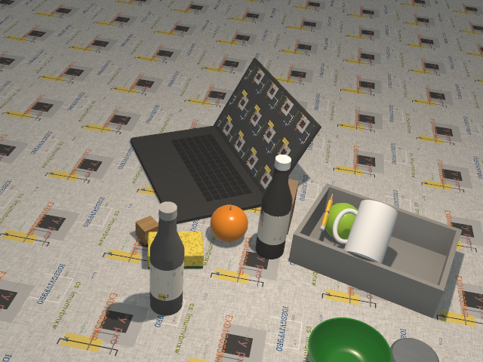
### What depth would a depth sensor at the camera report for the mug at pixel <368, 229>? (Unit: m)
1.17 m

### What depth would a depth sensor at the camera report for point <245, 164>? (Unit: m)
1.48 m

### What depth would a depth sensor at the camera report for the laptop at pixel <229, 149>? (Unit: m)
1.55 m

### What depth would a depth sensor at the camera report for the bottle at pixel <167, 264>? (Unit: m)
1.03 m

